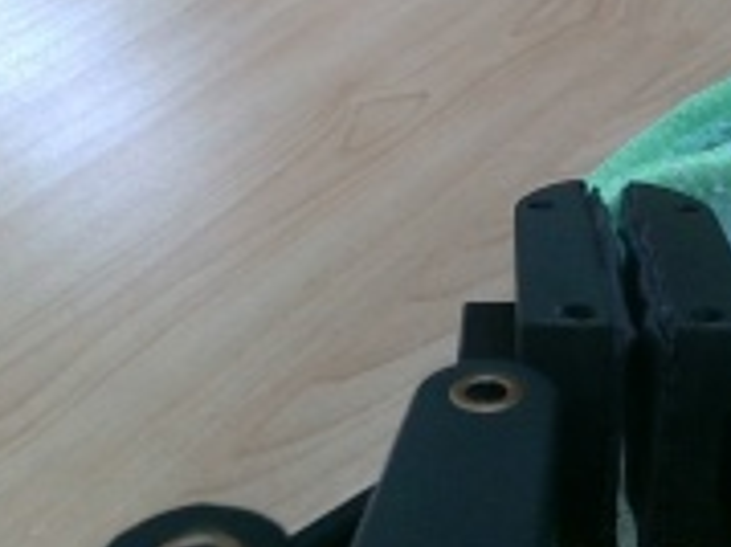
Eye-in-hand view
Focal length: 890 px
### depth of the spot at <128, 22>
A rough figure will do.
Approximately 30 cm

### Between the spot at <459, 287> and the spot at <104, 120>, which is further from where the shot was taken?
The spot at <104, 120>

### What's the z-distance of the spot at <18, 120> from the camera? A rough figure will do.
Approximately 28 cm

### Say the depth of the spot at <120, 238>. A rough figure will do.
Approximately 24 cm

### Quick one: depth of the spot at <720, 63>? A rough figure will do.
Approximately 25 cm

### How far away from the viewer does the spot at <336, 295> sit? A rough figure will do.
Approximately 22 cm

